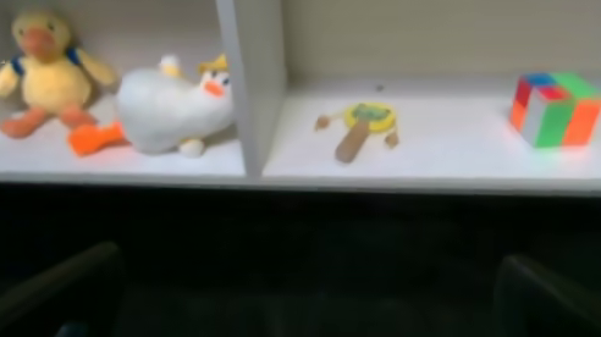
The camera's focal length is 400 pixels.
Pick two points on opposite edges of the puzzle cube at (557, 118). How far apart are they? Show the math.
Real size ≈ 6.7 cm
Edge pixels: (557, 73), (557, 145)
Size in the image = 145 − 73 = 72 px
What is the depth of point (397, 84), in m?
0.476
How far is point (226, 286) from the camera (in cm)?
35.6
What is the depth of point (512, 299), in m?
0.092
